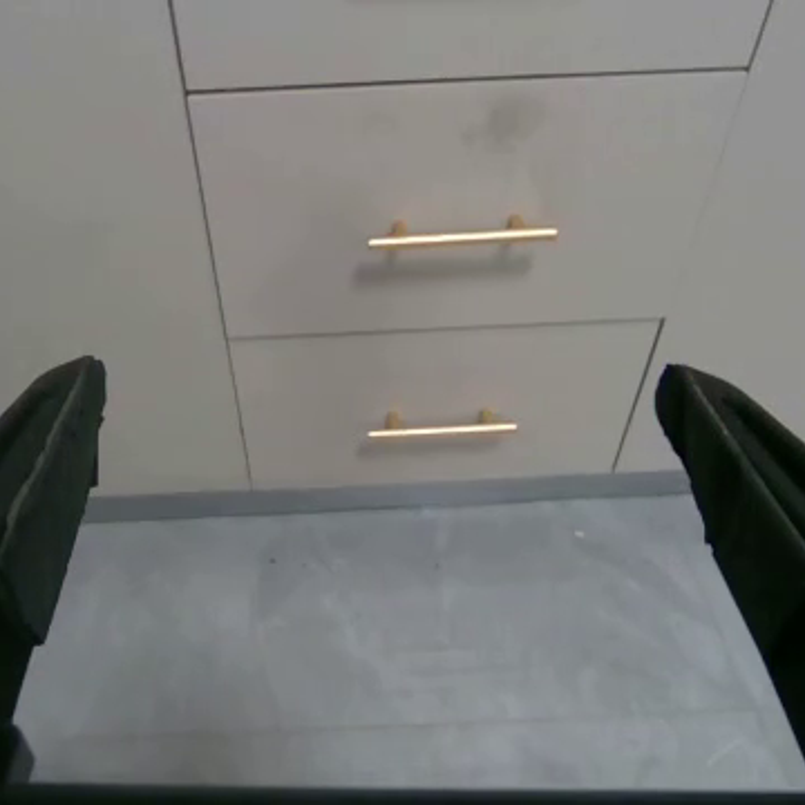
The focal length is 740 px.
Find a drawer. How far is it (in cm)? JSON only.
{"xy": [551, 376], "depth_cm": 75.5}
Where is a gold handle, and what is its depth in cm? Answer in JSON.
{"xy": [517, 233], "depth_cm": 61.7}
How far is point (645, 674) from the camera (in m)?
0.77
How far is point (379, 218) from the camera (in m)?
0.61
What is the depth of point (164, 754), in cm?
71.3
